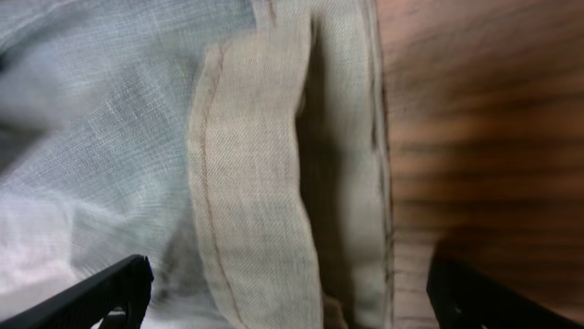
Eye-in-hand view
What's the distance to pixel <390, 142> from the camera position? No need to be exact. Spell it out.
ten centimetres

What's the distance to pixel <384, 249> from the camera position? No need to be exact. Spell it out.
eleven centimetres

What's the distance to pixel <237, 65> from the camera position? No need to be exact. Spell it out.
ten centimetres

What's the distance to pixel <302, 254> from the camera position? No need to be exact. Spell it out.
ten centimetres

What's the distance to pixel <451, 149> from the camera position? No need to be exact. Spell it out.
nine centimetres

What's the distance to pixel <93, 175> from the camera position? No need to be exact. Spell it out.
fourteen centimetres

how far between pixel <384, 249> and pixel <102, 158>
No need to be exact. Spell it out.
thirteen centimetres

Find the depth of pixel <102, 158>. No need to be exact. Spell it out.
fourteen centimetres

